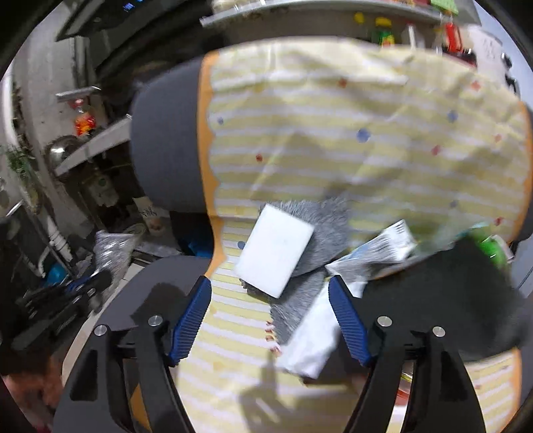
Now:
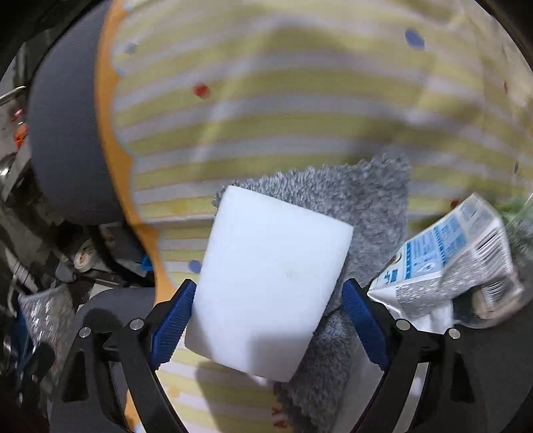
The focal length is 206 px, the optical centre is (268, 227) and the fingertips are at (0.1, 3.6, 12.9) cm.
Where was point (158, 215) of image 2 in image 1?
[226, 213]
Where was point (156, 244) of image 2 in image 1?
[220, 229]
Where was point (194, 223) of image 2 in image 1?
[246, 220]
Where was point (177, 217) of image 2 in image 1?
[237, 215]
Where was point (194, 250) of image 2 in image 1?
[242, 235]
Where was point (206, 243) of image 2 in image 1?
[250, 232]
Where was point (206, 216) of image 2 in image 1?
[253, 217]
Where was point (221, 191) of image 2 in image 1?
[262, 206]
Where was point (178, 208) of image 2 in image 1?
[239, 210]
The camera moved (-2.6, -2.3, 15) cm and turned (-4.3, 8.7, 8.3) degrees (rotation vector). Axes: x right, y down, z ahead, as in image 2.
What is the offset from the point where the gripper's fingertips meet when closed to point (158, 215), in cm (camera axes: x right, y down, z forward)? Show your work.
Match in image 1: (226, 213)
Lens distortion: too large to triangulate
Depth by eye ≈ 15.1 cm
Right of the camera ≈ -9.1 cm
Down from the camera ≈ -1.0 cm
From the fingertips = (right, down, depth) − fingertips = (-9.1, -1.0, 15.1) − (0.1, 3.6, 12.9) = (-9.2, -4.6, 2.2) cm
If I closed now, would that point be between the fingertips? no
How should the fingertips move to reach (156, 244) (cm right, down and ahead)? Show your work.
Match in image 1: (220, 229)
Lens distortion: too large to triangulate
Depth by eye ≈ 17.2 cm
Right of the camera ≈ -10.6 cm
Down from the camera ≈ 1.6 cm
From the fingertips = (right, down, depth) − fingertips = (-10.6, 1.6, 17.2) − (0.1, 3.6, 12.9) = (-10.7, -2.0, 4.3) cm
If I closed now, would that point be between the fingertips? no
